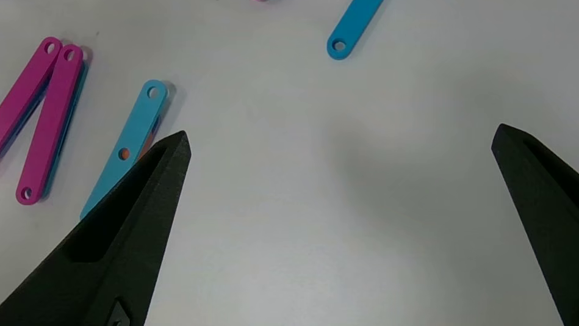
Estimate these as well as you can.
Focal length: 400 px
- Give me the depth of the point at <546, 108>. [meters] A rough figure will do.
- ~0.25 meters
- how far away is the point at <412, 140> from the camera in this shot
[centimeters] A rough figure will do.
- ~26 centimeters
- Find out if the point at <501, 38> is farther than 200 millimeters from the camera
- yes
